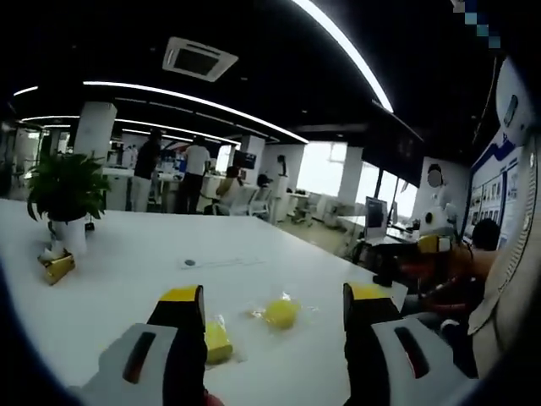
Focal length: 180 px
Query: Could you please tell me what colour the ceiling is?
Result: Black
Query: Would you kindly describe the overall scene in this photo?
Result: This is an indoor office or lab space with people standing and sitting in the background. In front is a pale tabletop with a leafy plant and a few small items on it, and the two jaws of a gripper reach in from the bottom edge. Bright strip lights run overhead, and there are windows at the far side.
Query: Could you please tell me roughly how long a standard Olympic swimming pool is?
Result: 50 metres
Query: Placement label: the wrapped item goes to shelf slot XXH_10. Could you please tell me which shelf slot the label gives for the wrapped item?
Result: The label gives shelf slot XXH_10.
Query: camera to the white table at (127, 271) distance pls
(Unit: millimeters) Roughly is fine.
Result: 367mm
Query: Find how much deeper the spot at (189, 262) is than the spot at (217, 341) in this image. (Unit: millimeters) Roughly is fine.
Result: 308mm
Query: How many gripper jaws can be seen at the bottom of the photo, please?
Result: Two
